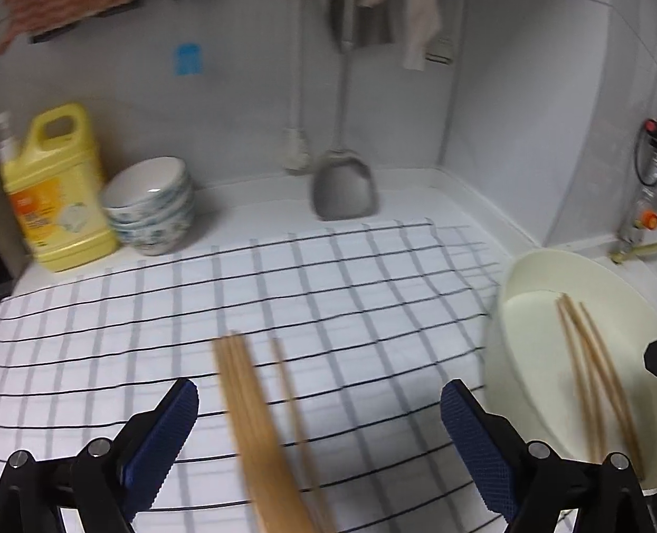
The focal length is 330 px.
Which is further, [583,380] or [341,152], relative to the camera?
[341,152]

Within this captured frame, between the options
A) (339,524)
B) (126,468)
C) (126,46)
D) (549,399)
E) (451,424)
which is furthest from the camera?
(126,46)

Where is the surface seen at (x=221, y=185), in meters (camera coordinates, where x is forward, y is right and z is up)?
(0.454, -0.158, 0.122)

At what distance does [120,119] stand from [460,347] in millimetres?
499

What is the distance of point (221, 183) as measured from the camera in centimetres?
45.5

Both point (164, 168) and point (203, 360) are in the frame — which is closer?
point (203, 360)

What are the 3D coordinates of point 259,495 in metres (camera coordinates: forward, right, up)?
(0.180, -0.048, -0.159)

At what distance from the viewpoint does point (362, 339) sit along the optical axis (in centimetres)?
29.9

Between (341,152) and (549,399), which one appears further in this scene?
(341,152)

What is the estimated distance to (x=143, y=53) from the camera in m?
0.298

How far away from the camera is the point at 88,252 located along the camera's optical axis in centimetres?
35.1

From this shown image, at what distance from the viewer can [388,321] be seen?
0.318 metres

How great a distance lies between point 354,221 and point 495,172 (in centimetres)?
24.1

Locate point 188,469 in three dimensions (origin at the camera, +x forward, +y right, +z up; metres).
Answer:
(0.190, -0.105, -0.150)

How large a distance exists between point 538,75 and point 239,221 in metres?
0.474

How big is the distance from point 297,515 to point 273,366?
0.432 ft

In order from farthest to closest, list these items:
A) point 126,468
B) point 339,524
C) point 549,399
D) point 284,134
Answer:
point 284,134
point 549,399
point 339,524
point 126,468

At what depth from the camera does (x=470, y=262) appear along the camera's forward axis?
400 millimetres

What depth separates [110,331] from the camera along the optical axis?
0.280 m

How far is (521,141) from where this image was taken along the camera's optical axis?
14.94 inches

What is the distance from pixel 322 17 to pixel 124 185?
0.341 m

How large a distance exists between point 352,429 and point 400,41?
1.659 feet

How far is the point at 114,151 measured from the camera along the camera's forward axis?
14.14 inches
